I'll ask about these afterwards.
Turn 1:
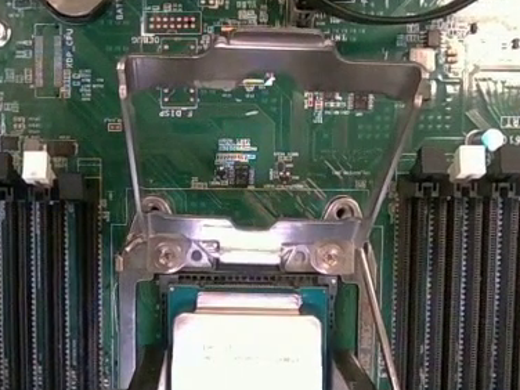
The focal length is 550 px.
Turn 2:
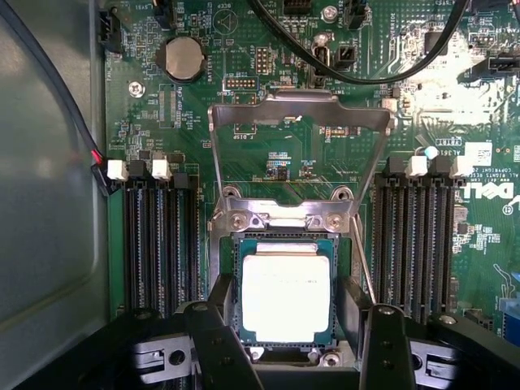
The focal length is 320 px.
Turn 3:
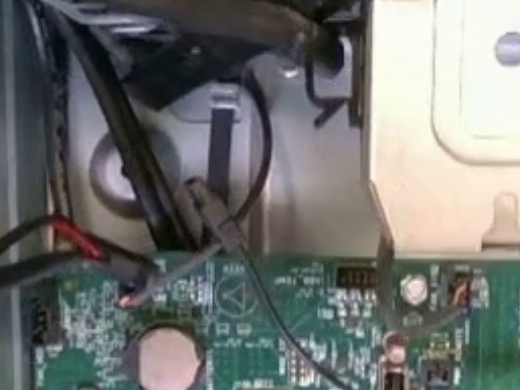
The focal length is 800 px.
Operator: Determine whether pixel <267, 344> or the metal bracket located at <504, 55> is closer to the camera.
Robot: The metal bracket located at <504, 55>
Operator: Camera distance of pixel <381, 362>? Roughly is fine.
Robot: 0.23m
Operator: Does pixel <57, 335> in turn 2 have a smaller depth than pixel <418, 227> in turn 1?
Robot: Yes
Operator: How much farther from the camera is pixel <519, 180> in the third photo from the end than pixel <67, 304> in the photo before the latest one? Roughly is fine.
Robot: 0.02m
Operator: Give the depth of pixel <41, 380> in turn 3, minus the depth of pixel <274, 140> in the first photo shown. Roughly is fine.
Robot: 0.07m
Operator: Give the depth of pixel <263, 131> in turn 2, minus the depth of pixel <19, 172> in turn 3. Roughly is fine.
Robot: -0.07m
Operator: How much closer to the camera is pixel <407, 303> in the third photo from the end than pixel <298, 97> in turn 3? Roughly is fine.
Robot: 0.08m
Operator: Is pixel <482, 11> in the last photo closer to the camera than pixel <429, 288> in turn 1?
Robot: Yes
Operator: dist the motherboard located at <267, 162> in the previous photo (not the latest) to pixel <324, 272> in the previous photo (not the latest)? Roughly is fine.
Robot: 0.06m
